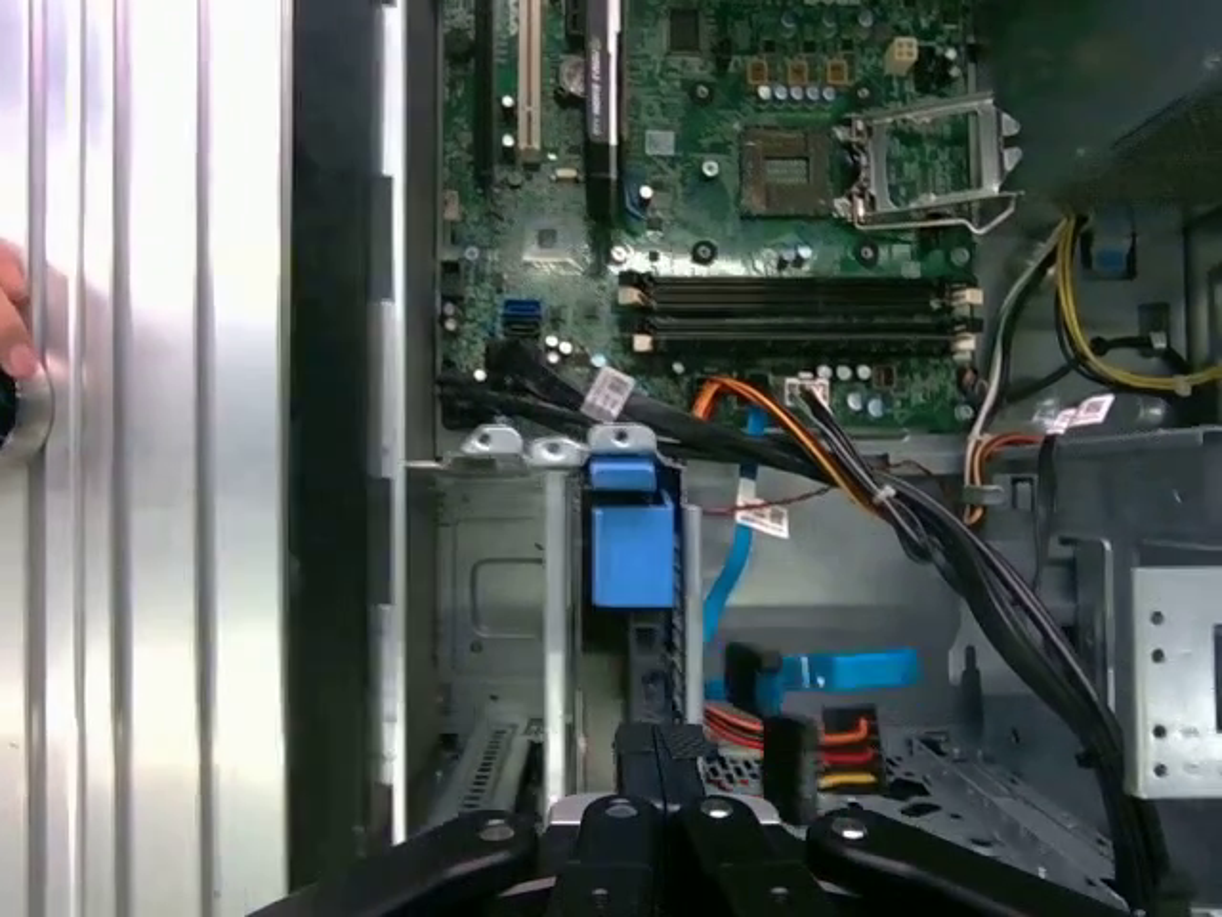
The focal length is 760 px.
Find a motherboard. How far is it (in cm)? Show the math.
Pixel: (697, 190)
Edge pixels: (442, 208), (970, 217)
Apparent size = √((970 - 442)² + (217 - 208)²) = 528 px
Actual size ≈ 23.6 cm
Distance from the camera = focal length × actual size / apparent size = 760 × 23.6 / 528 = 34.0 cm
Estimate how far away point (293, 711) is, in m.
0.18
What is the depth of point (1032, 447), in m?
0.30
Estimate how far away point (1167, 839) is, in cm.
22.2
